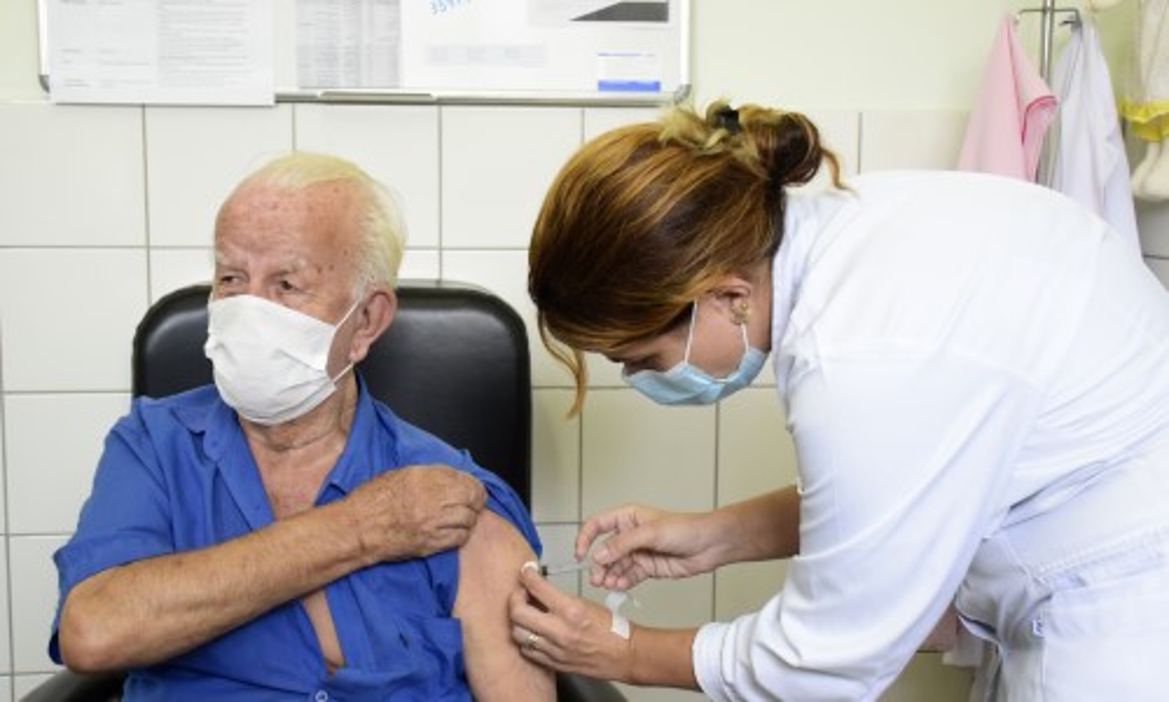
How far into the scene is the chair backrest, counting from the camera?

2.3 meters.

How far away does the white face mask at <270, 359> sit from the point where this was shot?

2.0 meters.

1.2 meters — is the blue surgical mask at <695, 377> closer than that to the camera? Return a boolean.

False

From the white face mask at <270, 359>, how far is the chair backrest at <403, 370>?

0.4 meters.

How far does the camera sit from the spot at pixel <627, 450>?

2.7 meters.

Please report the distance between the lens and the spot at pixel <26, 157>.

2.5 meters.

